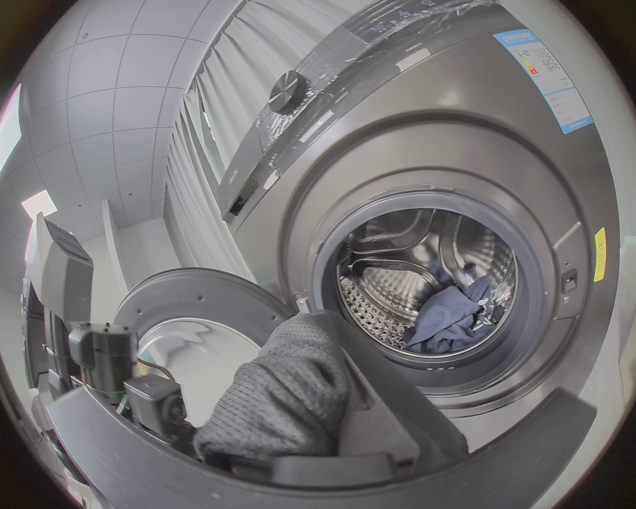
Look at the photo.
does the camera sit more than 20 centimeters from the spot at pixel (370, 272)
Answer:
Yes
